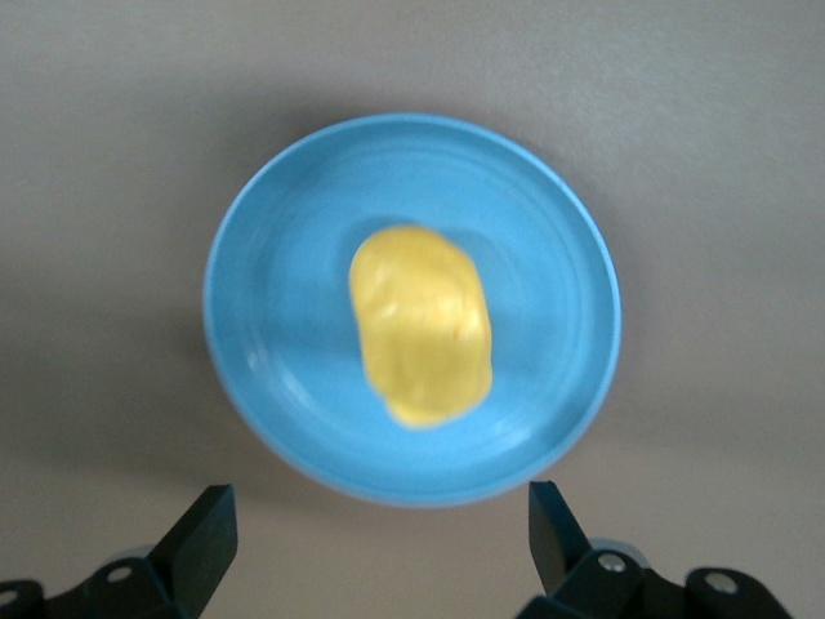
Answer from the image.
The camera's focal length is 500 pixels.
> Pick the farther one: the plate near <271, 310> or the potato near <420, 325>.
plate
